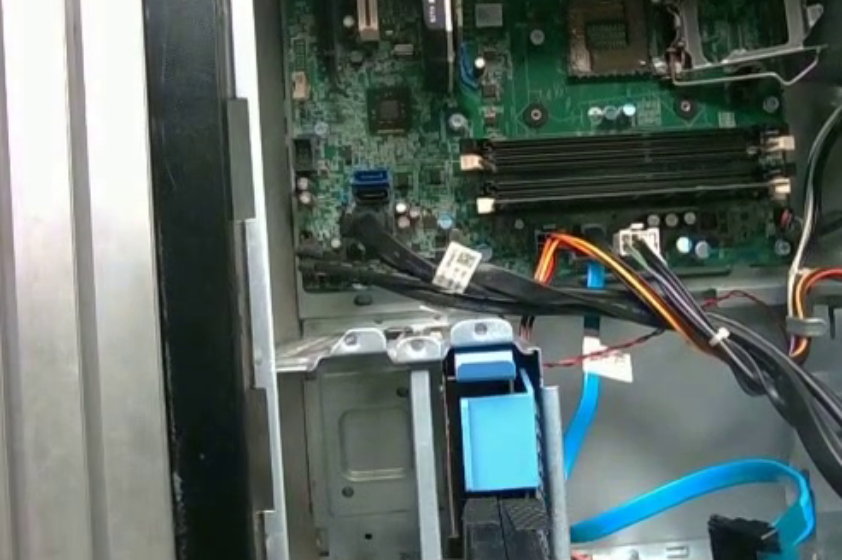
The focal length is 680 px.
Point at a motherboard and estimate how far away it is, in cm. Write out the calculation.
Pixel: (542, 43)
Endpoints: (286, 63), (812, 63)
Size in pixels = 812 - 286 = 526 px
True size ≈ 25.0 cm
Depth = focal length × true size / size in pixels = 680 × 25.0 / 526 = 32.3 cm
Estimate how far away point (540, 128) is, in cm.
33.4
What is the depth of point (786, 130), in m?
0.328
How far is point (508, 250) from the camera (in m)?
0.330
